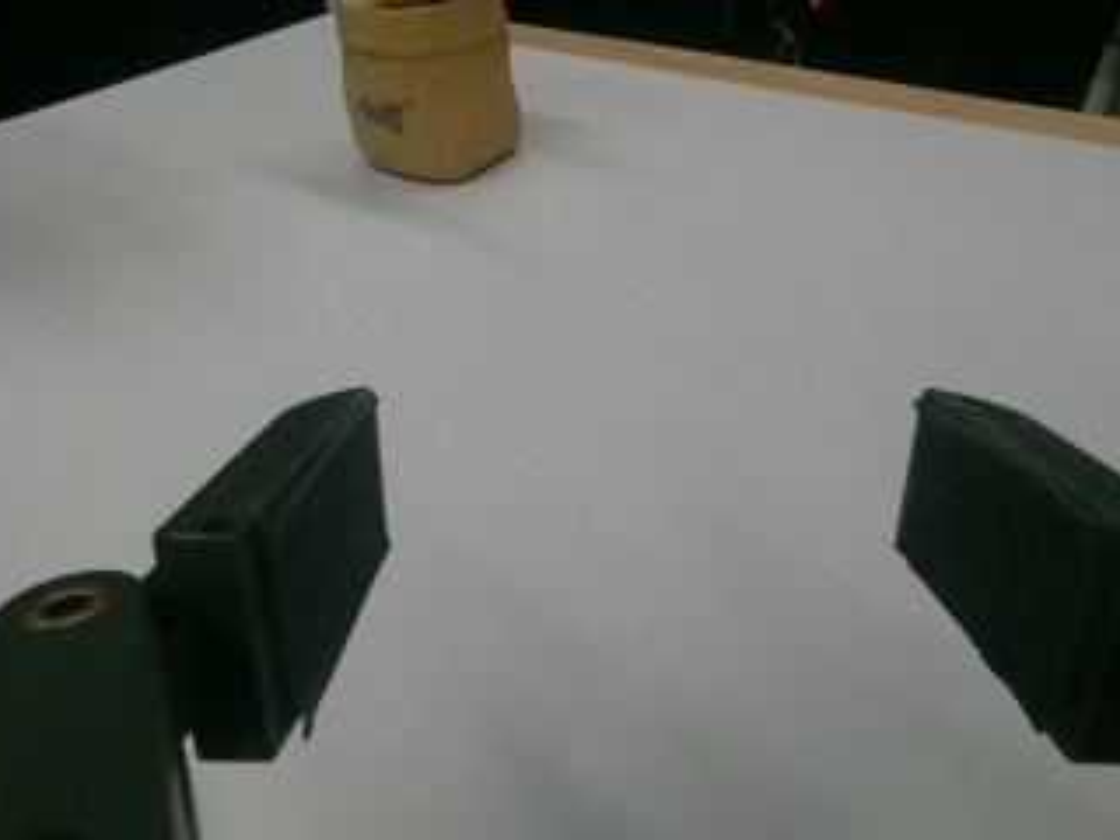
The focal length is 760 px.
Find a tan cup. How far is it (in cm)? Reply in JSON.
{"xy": [428, 61], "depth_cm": 32.3}
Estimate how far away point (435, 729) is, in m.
0.157
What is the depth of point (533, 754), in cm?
15.1
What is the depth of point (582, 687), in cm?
16.2
